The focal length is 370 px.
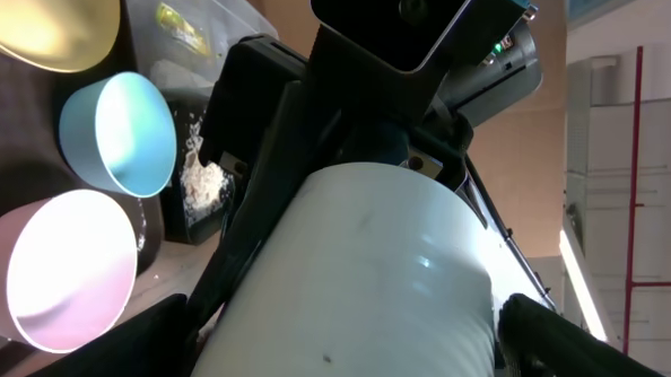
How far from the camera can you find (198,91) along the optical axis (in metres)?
0.52

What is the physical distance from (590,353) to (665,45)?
3306 mm

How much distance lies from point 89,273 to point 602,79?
318.5 centimetres

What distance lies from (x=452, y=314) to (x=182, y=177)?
0.50m

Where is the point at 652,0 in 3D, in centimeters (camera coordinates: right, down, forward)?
(153.1, -90.9, 171.0)

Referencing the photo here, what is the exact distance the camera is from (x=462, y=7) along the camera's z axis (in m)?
0.10

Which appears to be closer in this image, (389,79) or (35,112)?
(389,79)

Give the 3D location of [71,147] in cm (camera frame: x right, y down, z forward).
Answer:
(-22.6, -3.5, 31.6)

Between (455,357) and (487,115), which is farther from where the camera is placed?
(487,115)

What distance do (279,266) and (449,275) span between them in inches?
1.47

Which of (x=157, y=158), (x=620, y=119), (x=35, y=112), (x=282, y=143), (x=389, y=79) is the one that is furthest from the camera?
(x=620, y=119)

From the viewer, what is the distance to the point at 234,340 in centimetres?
7.0

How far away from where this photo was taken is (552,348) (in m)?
0.07

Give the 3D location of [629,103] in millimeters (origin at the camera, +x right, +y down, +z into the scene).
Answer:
(2076, -601, 2503)

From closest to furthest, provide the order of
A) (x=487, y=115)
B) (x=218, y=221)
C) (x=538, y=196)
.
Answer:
(x=487, y=115) < (x=218, y=221) < (x=538, y=196)

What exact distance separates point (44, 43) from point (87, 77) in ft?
0.16

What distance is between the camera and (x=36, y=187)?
11.82 inches

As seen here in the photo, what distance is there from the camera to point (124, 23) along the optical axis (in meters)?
0.40

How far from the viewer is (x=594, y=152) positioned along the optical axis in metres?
2.67

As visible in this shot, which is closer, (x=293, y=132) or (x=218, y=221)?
(x=293, y=132)

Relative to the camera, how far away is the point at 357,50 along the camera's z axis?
0.397 feet

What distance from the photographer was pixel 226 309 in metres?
0.08

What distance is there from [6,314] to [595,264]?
3485 mm
